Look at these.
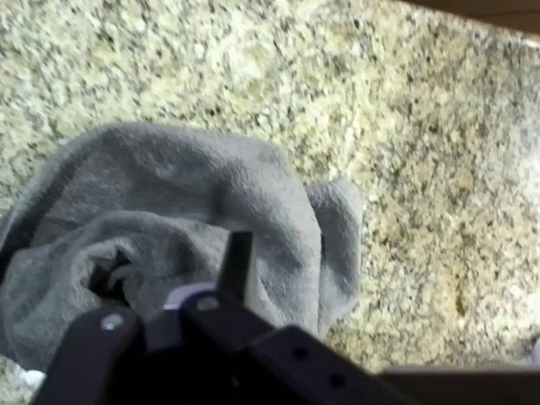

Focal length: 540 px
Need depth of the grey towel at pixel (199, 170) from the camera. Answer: 48.9 cm
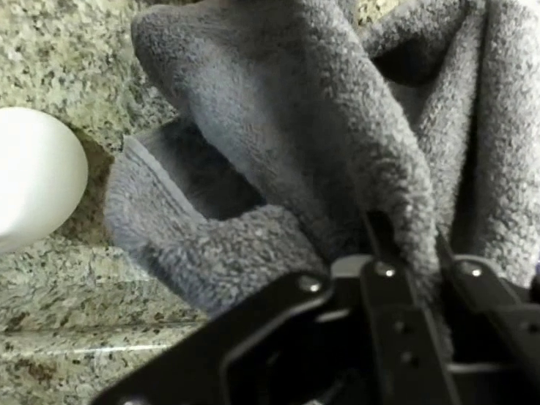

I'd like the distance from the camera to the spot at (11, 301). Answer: 62.3 cm
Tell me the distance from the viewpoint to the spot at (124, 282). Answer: 62.9 cm
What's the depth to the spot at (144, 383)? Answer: 9.3 cm
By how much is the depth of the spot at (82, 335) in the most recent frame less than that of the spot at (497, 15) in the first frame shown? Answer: 23.2 cm
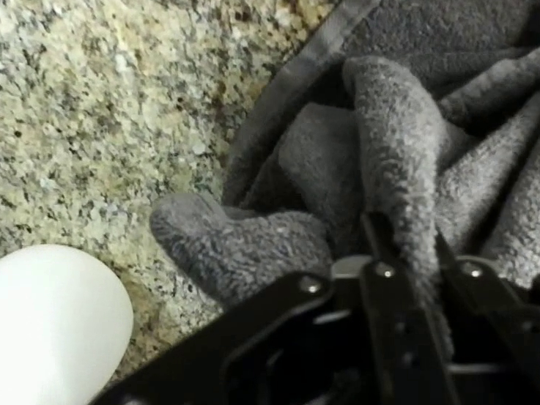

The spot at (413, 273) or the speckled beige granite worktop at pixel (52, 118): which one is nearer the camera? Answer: the spot at (413, 273)
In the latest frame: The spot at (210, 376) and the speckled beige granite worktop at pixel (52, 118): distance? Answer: 33.9 cm
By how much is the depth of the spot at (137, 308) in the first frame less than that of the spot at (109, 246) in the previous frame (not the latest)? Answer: 13.2 cm
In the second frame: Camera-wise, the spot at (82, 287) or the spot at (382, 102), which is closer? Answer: the spot at (382, 102)
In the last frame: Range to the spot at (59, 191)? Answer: 41.2 cm
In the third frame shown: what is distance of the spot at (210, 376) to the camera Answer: 9.4 cm
